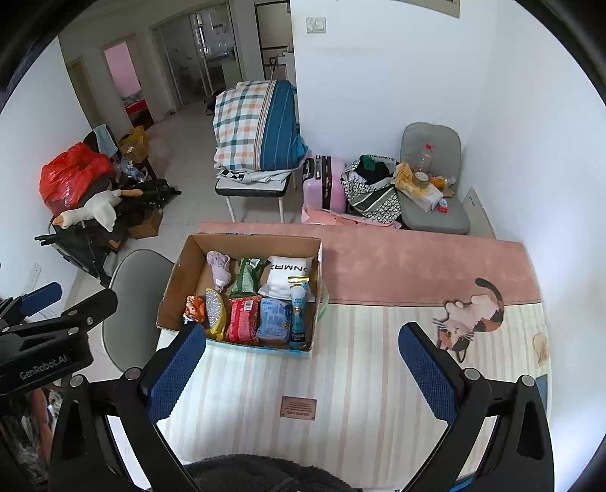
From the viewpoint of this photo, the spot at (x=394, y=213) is 44.1 in away.
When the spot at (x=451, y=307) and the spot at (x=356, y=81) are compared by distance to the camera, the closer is the spot at (x=451, y=307).
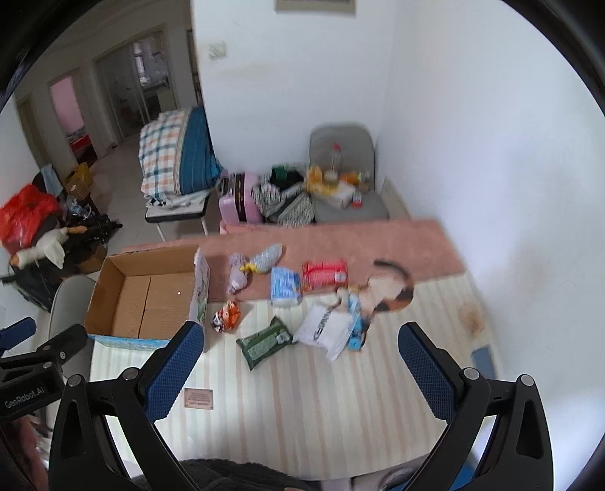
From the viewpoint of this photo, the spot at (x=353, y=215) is 46.2 in away.
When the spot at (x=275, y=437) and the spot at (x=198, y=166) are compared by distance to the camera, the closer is the spot at (x=275, y=437).
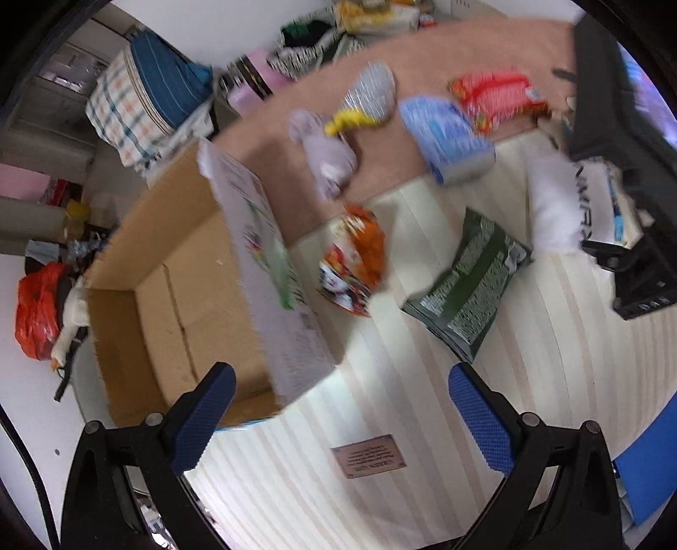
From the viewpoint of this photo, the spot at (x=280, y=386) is 6.8 in away.
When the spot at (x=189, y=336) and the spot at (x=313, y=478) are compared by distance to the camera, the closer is the spot at (x=313, y=478).
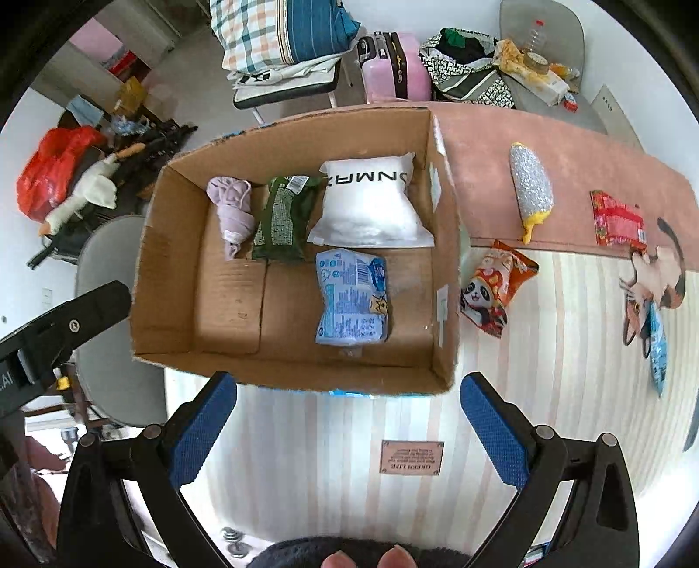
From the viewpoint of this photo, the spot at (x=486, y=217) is 11.1 in away.
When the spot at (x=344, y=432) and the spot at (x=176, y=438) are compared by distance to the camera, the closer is the spot at (x=176, y=438).
